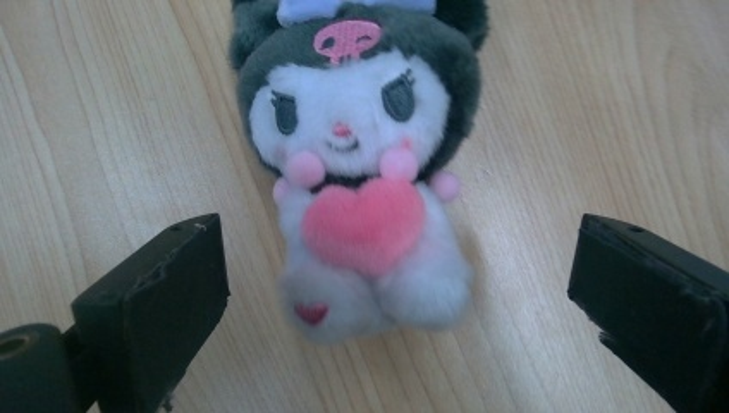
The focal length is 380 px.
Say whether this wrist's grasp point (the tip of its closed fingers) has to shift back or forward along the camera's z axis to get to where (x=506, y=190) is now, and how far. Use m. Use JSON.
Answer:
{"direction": "forward", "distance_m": 0.030}

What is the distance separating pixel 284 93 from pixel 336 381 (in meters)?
0.102

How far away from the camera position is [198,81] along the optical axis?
0.486ft

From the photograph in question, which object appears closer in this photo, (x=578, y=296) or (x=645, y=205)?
(x=578, y=296)

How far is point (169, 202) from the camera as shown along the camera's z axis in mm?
144

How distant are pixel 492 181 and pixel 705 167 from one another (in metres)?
0.082

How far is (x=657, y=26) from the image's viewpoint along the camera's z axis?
0.485 ft

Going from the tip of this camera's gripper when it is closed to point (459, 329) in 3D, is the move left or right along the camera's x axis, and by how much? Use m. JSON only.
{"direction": "right", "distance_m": 0.027}

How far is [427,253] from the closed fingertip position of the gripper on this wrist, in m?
0.022

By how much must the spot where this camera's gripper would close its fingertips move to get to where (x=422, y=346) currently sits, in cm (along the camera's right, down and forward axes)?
(1.3, 4.5, 2.5)

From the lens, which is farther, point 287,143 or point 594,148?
point 594,148

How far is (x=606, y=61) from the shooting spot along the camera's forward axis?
14.7cm

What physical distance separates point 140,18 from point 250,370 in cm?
14.7

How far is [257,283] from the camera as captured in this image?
0.141 m

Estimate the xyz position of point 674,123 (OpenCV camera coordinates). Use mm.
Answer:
(121, -32, 144)

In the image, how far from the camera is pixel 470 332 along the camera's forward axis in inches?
5.42

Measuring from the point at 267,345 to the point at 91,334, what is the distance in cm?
8.9

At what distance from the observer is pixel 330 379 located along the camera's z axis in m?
0.137

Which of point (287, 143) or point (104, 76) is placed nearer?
point (287, 143)

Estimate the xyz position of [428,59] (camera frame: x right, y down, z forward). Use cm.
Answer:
(1.8, -4.0, 10.1)

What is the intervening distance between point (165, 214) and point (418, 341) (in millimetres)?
108

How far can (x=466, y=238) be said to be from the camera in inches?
5.55

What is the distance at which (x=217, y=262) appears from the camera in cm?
8.6

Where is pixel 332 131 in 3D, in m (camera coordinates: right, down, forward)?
(-0.008, -0.020, 0.100)

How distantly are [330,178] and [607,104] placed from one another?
117 millimetres
